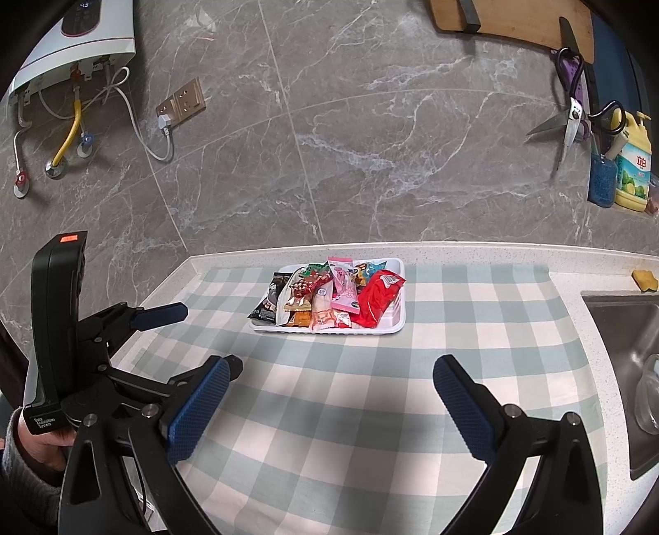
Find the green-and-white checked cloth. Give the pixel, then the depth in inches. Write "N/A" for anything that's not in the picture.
(370, 411), 11.7 inches

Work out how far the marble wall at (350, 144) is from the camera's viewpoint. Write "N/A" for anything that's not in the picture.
about 16.0 inches

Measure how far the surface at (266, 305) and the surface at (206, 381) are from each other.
about 15.0 inches

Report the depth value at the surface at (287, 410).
about 12.7 inches

